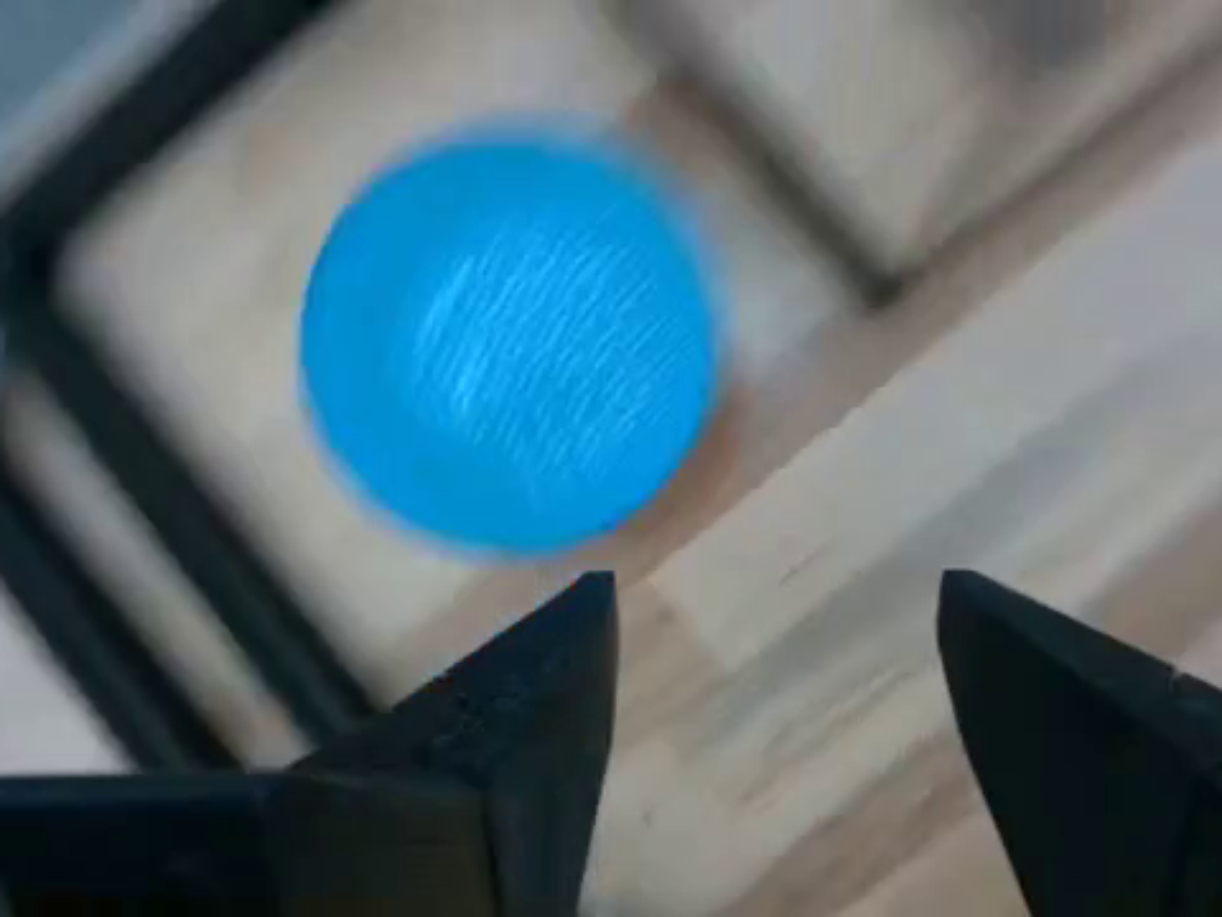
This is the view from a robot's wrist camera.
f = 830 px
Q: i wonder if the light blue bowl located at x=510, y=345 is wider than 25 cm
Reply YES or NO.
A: NO
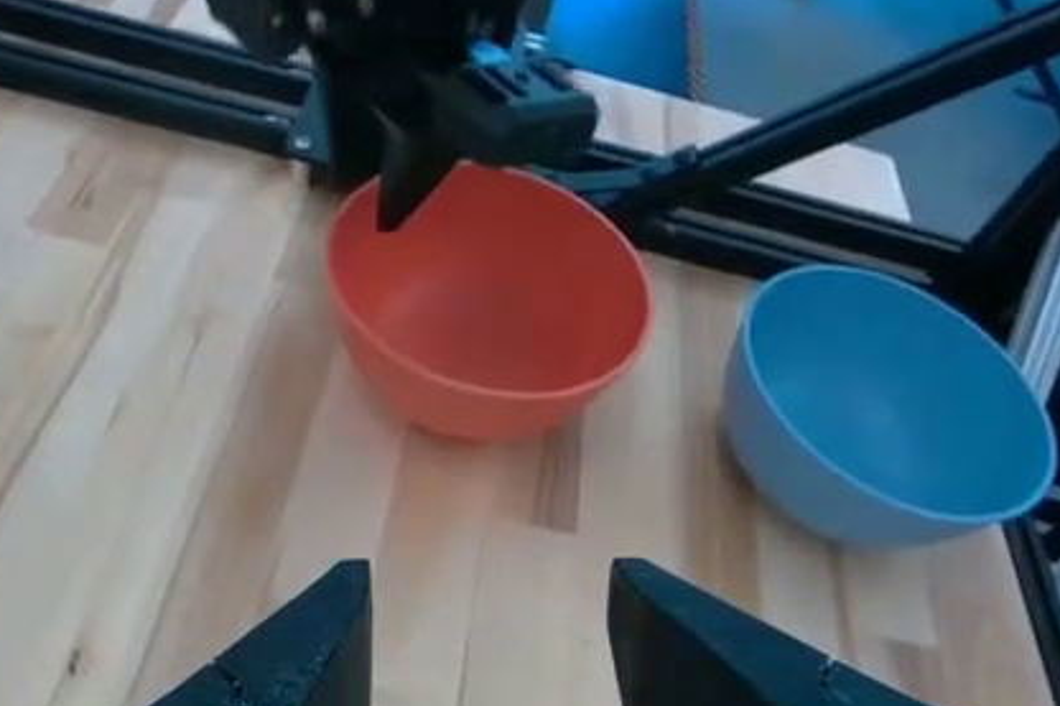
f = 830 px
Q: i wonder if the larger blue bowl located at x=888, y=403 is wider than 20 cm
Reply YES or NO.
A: NO
